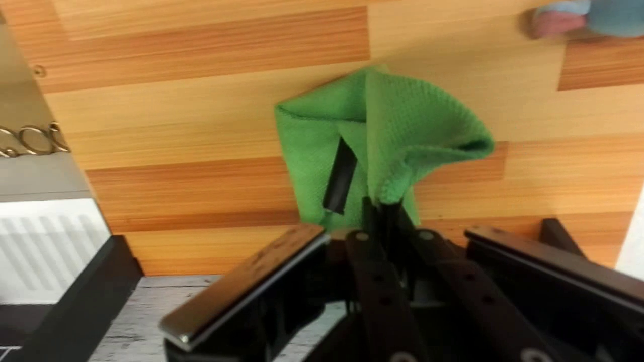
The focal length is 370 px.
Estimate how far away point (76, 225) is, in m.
0.316
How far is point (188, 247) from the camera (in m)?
0.309
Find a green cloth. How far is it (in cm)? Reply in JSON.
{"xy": [388, 130], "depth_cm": 15.8}
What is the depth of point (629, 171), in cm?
24.2
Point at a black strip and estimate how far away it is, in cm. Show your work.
Location: (342, 176)
Edge pixels: (331, 212), (349, 146)
Size in pixels = √((349 - 331)² + (212 - 146)²) = 68 px
Real size ≈ 4.6 cm
Depth = focal length · real size / size in pixels = 370 · 4.6 / 68 = 25.0 cm
